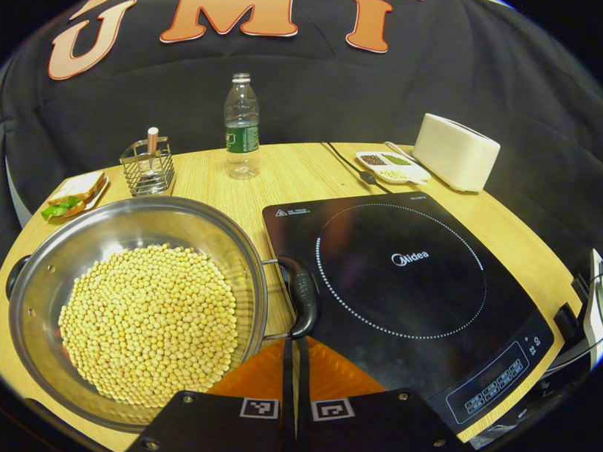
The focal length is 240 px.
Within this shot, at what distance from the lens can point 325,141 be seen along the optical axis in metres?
0.65

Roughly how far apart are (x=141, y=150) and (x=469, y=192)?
75.2 centimetres

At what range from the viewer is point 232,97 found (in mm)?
342

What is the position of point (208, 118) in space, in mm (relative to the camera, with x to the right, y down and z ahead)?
(-258, -346, 564)

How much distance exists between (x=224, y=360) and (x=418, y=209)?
1.032ft

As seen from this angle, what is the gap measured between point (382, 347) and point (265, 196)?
322mm

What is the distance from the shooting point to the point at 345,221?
27.2cm

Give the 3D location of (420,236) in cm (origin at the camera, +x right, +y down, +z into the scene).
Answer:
(14.4, 1.4, 26.1)

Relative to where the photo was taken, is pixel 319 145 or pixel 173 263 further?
pixel 319 145

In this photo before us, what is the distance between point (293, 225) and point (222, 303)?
12.1 centimetres

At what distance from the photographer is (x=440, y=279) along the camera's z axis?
0.21m

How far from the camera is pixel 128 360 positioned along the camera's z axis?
5.40 inches

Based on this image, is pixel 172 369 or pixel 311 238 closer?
pixel 172 369

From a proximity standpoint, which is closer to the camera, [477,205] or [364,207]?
[364,207]

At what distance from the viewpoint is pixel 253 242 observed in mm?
307

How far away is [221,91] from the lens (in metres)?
0.52

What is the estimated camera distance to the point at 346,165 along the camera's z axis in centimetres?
52.9

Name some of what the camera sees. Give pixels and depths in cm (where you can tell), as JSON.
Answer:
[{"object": "plate", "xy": [100, 194], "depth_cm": 34.9}, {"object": "induction cooktop", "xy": [407, 283], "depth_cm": 20.4}, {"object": "wire holder", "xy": [147, 167]}, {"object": "white toaster", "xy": [457, 151], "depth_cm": 43.7}, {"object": "pot", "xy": [40, 283]}, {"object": "wooden bench", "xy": [291, 172], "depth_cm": 48.2}]
